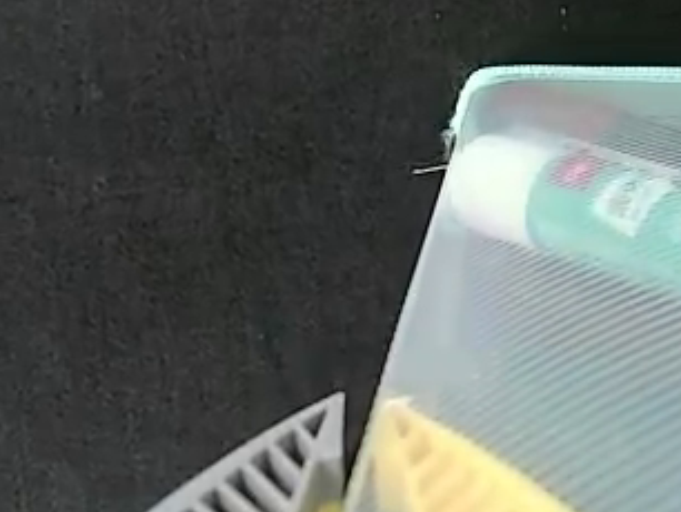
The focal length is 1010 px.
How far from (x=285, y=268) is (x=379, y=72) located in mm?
53

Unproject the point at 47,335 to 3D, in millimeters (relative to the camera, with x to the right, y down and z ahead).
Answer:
(-74, 20, 261)

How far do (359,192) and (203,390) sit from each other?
65 millimetres

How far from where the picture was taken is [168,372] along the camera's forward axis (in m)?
0.26

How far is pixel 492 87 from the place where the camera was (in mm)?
223

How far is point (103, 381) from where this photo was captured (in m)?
0.26

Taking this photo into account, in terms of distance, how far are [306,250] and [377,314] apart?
0.078ft

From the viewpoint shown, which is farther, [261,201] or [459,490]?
[261,201]

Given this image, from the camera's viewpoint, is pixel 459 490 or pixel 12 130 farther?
pixel 12 130

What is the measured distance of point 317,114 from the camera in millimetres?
243

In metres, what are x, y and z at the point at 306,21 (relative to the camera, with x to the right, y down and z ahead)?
(-0.008, -0.055, 0.240)

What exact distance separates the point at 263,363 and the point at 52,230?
0.202 ft

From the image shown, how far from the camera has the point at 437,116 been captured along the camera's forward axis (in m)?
0.24

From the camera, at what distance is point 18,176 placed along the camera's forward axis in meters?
0.26

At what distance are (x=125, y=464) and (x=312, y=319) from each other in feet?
0.20

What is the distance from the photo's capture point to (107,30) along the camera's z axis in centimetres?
24.5

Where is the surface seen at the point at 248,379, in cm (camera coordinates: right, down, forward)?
(-2.3, 3.1, 25.8)

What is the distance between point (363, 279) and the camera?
249 mm

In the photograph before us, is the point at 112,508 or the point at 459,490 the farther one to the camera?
the point at 112,508

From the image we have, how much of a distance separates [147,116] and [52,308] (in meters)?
0.06

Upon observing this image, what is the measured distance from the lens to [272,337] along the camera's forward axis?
0.26 m
